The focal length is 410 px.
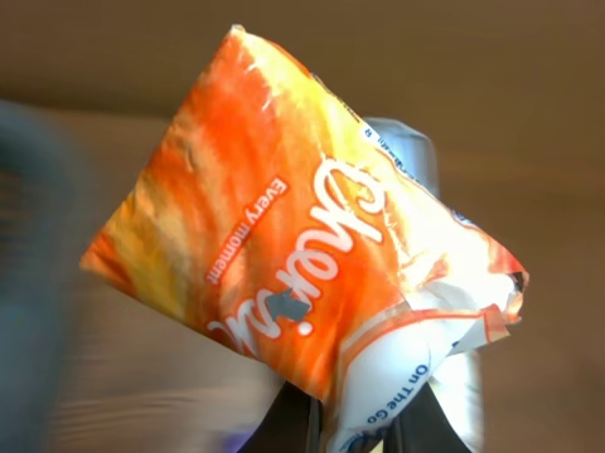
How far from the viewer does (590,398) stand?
56.3 cm

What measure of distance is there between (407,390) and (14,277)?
0.520 m

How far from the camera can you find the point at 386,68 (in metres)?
0.582

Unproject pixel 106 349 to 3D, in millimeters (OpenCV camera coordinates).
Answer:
(-206, 130, 454)

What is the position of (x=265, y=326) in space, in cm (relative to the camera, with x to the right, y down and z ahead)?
(-0.6, 1.8, 7.4)

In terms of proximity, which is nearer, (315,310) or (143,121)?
(315,310)

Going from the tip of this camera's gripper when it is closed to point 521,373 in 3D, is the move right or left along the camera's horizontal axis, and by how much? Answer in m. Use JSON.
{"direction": "right", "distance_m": 0.305}

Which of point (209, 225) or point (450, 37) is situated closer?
point (209, 225)

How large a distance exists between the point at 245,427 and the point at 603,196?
828 mm

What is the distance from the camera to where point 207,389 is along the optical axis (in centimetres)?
45.6

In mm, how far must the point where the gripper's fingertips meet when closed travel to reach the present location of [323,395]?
27

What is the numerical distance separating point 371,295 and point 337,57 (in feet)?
1.804

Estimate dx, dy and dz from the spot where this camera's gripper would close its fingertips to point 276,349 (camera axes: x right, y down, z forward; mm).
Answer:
(-13, -12, -21)

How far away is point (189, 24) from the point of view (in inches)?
19.98

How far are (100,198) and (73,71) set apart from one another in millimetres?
175

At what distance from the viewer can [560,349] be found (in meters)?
0.590

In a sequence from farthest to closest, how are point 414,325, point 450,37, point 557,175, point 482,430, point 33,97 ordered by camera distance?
point 557,175 > point 33,97 > point 450,37 > point 482,430 > point 414,325

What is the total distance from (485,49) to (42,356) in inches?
26.15

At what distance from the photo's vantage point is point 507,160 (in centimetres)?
77.4

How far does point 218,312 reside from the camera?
7.7 cm

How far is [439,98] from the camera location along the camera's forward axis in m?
0.644

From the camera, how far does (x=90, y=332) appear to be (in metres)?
0.459

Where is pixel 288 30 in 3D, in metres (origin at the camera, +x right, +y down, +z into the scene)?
(-0.017, -0.248, 0.521)

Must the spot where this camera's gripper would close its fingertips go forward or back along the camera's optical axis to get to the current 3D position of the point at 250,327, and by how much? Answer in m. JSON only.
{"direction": "back", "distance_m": 0.019}

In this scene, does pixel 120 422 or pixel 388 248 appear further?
pixel 120 422

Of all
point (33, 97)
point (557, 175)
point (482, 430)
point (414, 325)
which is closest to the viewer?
point (414, 325)

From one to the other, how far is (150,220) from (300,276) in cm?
3.1
